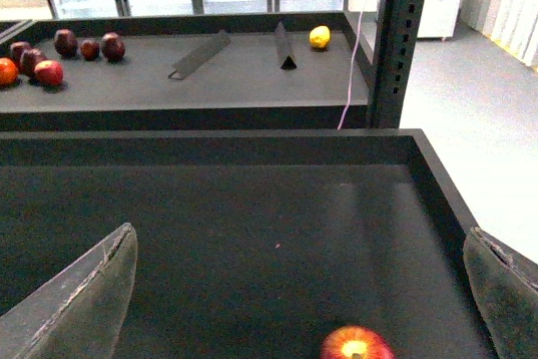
(1) In the tool frame, what is the left/right and up/down move toward the round red apple near (358, 357)?
(A) 0.086 m left; 0.326 m down
(B) 0.086 m right; 0.326 m down
(C) 0.086 m left; 0.326 m up
(D) 0.086 m right; 0.326 m up
Solution: (B)
(2) Would the hand remain short of the round red apple near (358, 357) following a 0.071 m forward move along its axis?
(A) Yes
(B) No
Solution: (A)
